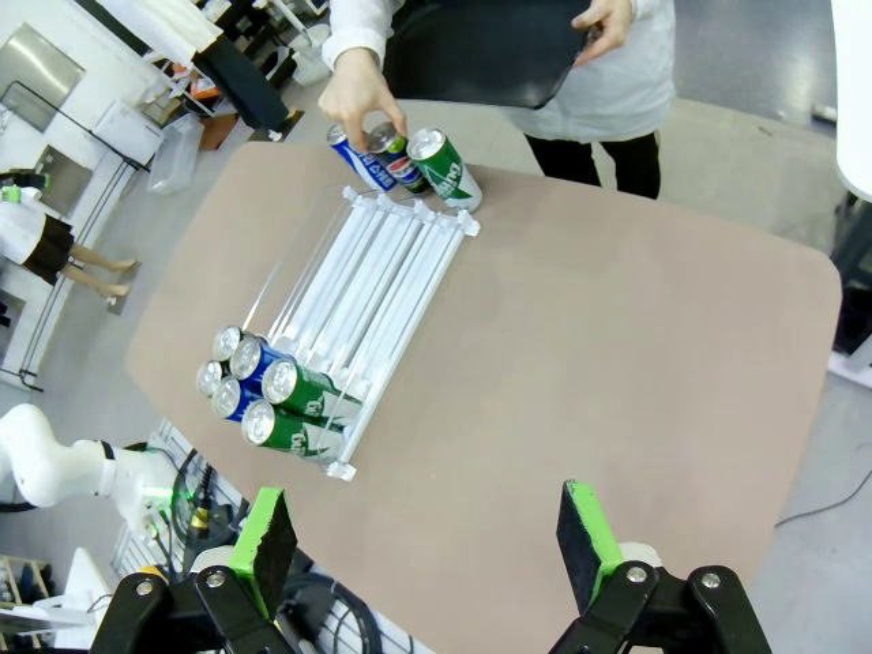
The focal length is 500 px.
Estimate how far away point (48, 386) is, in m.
3.189
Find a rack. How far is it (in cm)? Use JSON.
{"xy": [349, 316], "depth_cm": 69.7}
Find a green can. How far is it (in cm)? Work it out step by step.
Position in the image: (431, 150)
Opposite edges: (430, 182), (461, 159)
Span in pixels = √((461 − 430)² + (182 − 159)²) = 39 px
Physical span ≈ 4.8 cm
Distance from the camera = focal length × physical span / span in pixels = 500 × 4.8 / 39 = 61.5 cm
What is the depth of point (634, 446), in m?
0.482
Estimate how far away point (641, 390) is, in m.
0.498
